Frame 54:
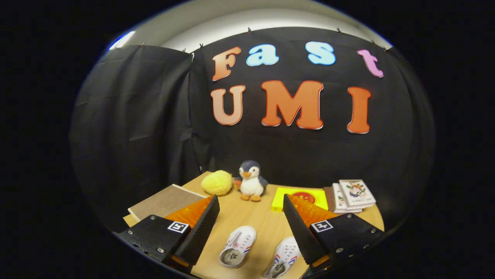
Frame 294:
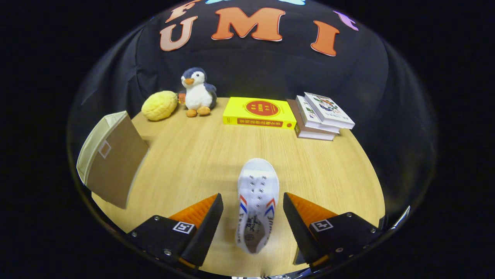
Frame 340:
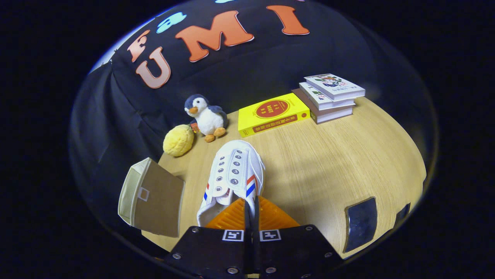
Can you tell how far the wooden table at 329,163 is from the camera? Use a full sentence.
The distance between the camera and the wooden table at 329,163 comes out to 27.1 centimetres.
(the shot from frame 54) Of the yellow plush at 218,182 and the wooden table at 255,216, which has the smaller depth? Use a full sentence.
Of the yellow plush at 218,182 and the wooden table at 255,216, the one in front from the camera's view is the wooden table.
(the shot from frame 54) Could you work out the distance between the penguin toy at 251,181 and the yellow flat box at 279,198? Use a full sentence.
Taking depth into account, the penguin toy at 251,181 and the yellow flat box at 279,198 are 16.3 centimetres apart.
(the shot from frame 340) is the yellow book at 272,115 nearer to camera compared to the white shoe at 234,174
no
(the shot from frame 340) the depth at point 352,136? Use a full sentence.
The z-distance from the camera to point 352,136 is 28.6 centimetres.
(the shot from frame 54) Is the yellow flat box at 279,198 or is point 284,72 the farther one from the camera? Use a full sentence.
When the yellow flat box at 279,198 and point 284,72 are compared by camera distance, the farther is point 284,72.
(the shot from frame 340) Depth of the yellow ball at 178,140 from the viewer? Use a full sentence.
Relative to the camera, the yellow ball at 178,140 sits at a depth of 47.9 centimetres.
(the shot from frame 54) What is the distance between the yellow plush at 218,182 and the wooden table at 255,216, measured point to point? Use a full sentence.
distance from the yellow plush at 218,182 to the wooden table at 255,216 is roughly 26.5 centimetres
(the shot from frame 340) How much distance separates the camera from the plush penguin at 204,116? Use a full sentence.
From the lens, the plush penguin at 204,116 is about 47.0 centimetres away.
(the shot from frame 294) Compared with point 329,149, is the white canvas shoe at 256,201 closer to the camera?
yes
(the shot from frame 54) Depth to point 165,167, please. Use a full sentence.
As far as I can tell, point 165,167 is 92.6 centimetres from the camera.
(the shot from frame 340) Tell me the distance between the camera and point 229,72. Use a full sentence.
From the lens, point 229,72 is about 54.4 centimetres away.
